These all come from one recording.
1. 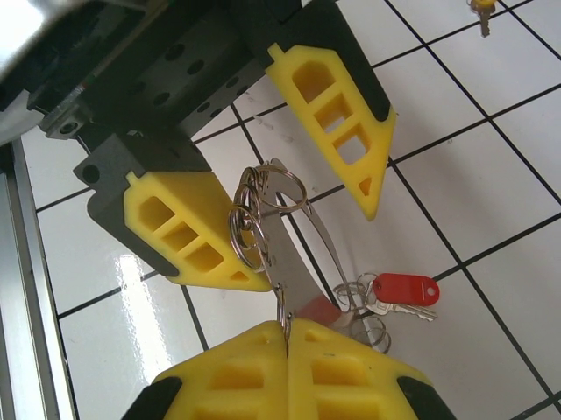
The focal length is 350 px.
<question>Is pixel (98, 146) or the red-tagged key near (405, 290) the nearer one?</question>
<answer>Pixel (98, 146)</answer>
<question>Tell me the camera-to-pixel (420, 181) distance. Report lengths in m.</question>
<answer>Roughly 0.290 metres</answer>
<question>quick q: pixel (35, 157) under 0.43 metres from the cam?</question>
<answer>Yep</answer>
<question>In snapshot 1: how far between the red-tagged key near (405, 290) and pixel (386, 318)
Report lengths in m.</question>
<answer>Roughly 0.026 metres</answer>
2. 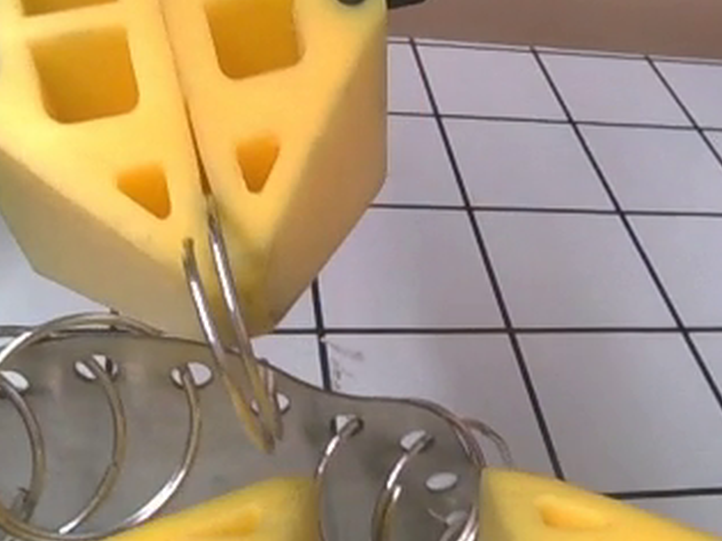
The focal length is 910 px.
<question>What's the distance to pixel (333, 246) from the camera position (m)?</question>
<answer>Roughly 0.110 metres</answer>
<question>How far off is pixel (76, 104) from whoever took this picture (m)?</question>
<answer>Roughly 0.101 metres</answer>
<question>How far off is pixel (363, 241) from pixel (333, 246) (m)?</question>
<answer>Roughly 0.402 metres</answer>
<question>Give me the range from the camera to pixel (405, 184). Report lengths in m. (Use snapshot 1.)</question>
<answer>Roughly 0.291 metres</answer>
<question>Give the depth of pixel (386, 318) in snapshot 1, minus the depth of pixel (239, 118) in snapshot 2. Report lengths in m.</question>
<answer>0.157 metres</answer>
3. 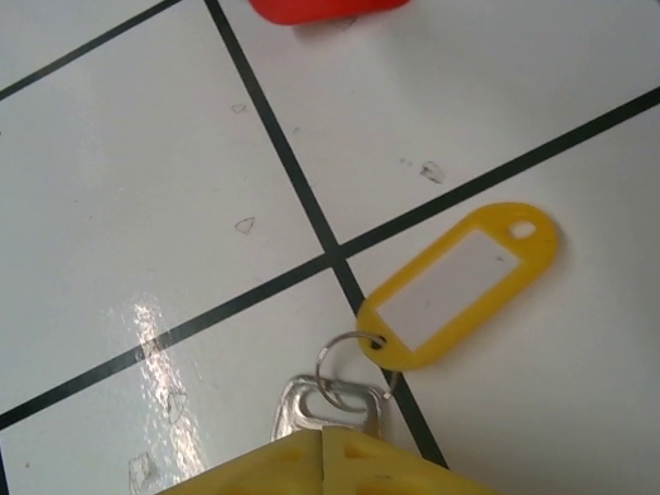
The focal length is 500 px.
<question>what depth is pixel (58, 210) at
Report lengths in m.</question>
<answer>Roughly 0.140 metres</answer>
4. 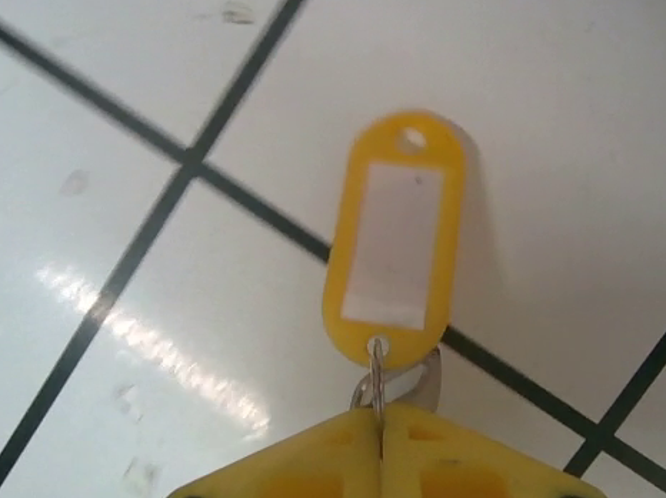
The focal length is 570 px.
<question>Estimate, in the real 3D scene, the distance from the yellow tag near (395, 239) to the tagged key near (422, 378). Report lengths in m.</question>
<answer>Roughly 0.031 metres</answer>
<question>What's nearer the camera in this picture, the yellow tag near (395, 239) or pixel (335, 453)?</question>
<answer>Pixel (335, 453)</answer>
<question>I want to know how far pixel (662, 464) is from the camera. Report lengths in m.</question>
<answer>Roughly 0.111 metres</answer>
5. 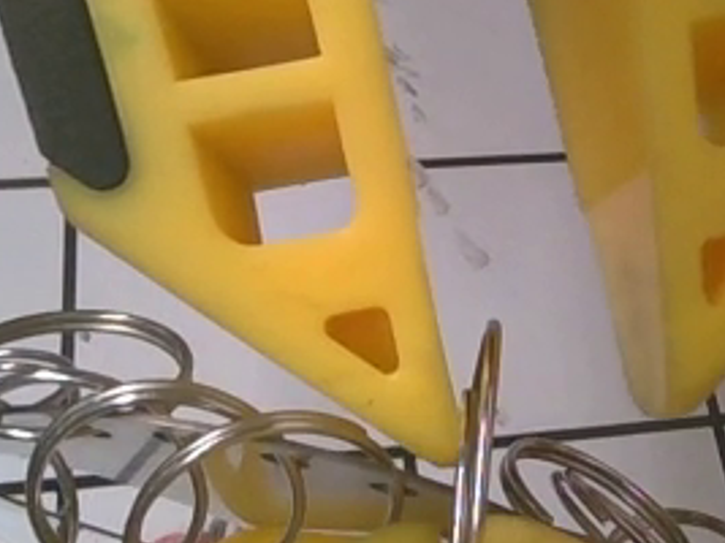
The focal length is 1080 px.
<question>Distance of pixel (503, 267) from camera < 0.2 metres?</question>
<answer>Nope</answer>
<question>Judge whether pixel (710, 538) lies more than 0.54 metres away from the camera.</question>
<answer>Nope</answer>
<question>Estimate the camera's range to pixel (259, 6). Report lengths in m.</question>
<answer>Roughly 0.084 metres</answer>
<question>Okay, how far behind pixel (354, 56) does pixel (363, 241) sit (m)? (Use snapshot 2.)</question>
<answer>Roughly 0.413 metres</answer>
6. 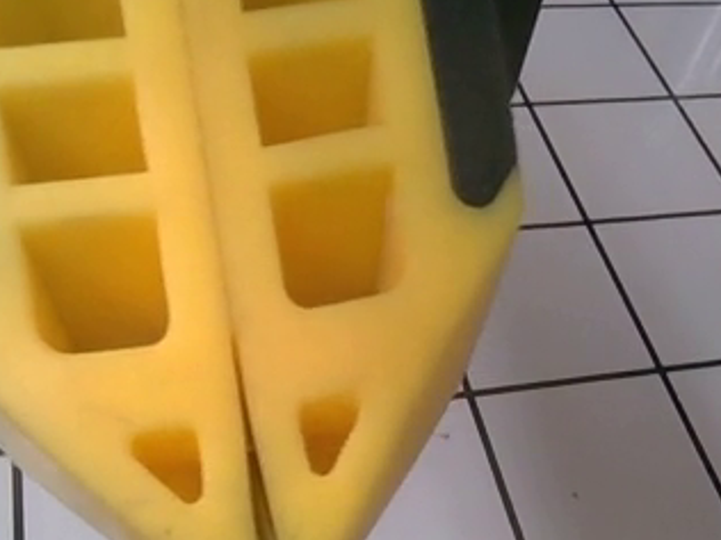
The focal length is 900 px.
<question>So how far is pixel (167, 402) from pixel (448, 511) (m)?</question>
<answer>Roughly 0.322 metres</answer>
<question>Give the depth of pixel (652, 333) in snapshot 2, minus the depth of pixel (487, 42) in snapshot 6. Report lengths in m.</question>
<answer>0.414 metres</answer>
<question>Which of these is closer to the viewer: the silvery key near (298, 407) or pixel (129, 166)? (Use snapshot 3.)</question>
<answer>The silvery key near (298, 407)</answer>
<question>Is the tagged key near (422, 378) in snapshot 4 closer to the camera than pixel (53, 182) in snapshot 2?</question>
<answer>Nope</answer>
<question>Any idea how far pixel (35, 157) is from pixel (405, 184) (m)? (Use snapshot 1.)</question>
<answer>Roughly 0.339 metres</answer>
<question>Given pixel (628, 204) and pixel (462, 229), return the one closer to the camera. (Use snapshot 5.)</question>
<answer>Pixel (628, 204)</answer>
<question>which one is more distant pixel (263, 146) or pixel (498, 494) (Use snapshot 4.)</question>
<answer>Pixel (263, 146)</answer>
